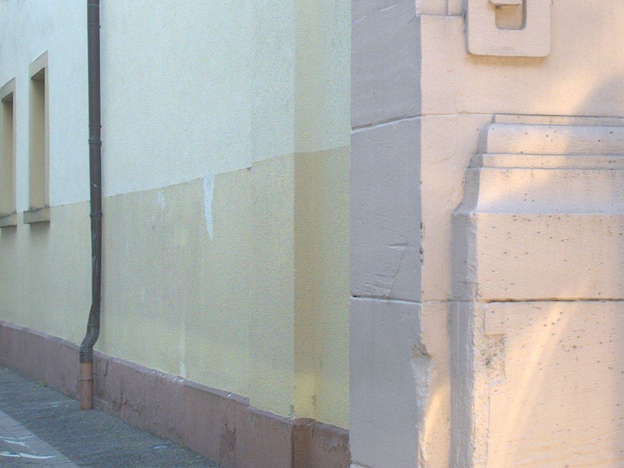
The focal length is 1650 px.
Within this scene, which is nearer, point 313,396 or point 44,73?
point 313,396

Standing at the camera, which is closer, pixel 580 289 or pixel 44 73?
pixel 580 289

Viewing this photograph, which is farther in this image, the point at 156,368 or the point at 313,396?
the point at 156,368

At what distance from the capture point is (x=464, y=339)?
302 centimetres

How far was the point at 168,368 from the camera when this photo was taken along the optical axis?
11.7 m

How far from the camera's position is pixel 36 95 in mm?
18705

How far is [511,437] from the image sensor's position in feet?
9.82

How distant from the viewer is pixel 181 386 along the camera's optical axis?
1100 centimetres

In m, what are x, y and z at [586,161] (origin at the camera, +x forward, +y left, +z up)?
(3.09, -0.51, 0.13)

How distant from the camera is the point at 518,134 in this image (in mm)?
3107

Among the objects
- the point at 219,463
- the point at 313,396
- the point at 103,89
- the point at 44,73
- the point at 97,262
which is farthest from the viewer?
the point at 44,73

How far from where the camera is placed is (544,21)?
10.2ft

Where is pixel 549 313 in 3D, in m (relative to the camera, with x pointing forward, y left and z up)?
(2.99, -0.43, -0.14)

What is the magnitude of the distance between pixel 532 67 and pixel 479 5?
6.1 inches

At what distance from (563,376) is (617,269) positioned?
0.22 metres

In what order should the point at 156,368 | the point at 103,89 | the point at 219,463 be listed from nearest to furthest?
the point at 219,463
the point at 156,368
the point at 103,89

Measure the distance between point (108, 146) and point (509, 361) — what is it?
36.1 ft

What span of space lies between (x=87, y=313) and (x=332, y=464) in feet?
25.3

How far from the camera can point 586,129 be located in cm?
314

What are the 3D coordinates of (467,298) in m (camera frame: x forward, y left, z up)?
(3.04, -0.29, -0.12)

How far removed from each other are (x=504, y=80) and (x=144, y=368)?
952cm

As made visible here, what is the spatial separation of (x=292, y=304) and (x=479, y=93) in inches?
203

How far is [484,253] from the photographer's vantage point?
299 centimetres
